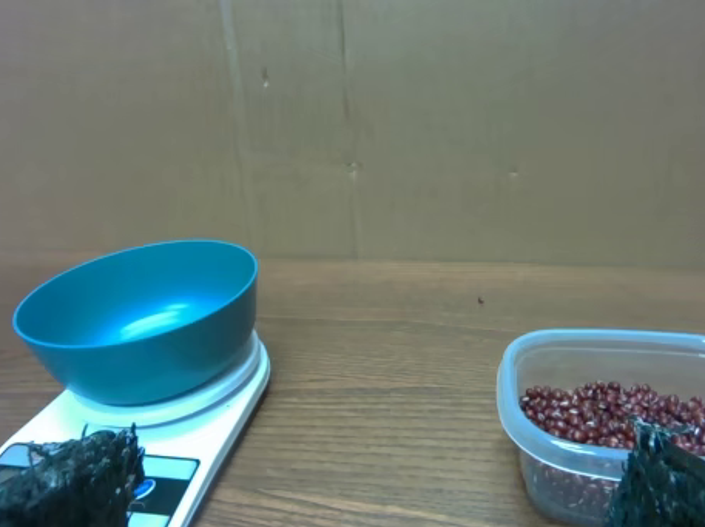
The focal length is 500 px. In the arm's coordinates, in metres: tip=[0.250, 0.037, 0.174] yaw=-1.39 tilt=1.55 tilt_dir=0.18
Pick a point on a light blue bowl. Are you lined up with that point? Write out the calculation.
Light blue bowl: pixel (168, 338)
Where the gripper would land if lowered vertically: below the picture
Error right in the picture ≈ -0.138 m
Error up in the picture ≈ 0.189 m
Picture right, in the arm's axes = (cos(yaw), sin(yaw)) = (cos(-1.39), sin(-1.39)) = (0.180, -0.984)
Picture up, in the arm's axes = (-sin(yaw), cos(yaw)) = (0.984, 0.180)
Move = error right * picture right + error up * picture up = -0.138 * (0.180, -0.984) + 0.189 * (0.984, 0.180) = (0.161, 0.170) m
New position = tip + move = (0.250, 0.037) + (0.161, 0.170) = (0.411, 0.207) m
Length of the move = sqrt(0.161^2 + 0.170^2) = 0.234 m
Lined up (within 0.02 m)? 0.234 >= 0.02, so no
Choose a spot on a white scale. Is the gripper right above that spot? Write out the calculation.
White scale: pixel (190, 426)
Where the gripper would land if lowered vertically: below the picture
Error right in the picture ≈ -0.143 m
Error up in the picture ≈ 0.193 m
Picture right, in the arm's axes = (cos(yaw), sin(yaw)) = (cos(-1.39), sin(-1.39)) = (0.180, -0.984)
Picture up, in the arm's axes = (-sin(yaw), cos(yaw)) = (0.984, 0.180)
Move = error right * picture right + error up * picture up = -0.143 * (0.180, -0.984) + 0.193 * (0.984, 0.180) = (0.164, 0.175) m
New position = tip + move = (0.250, 0.037) + (0.164, 0.175) = (0.414, 0.212) m
Length of the move = sqrt(0.164^2 + 0.175^2) = 0.240 m
Lined up (within 0.02 m)? 0.240 >= 0.02, so no
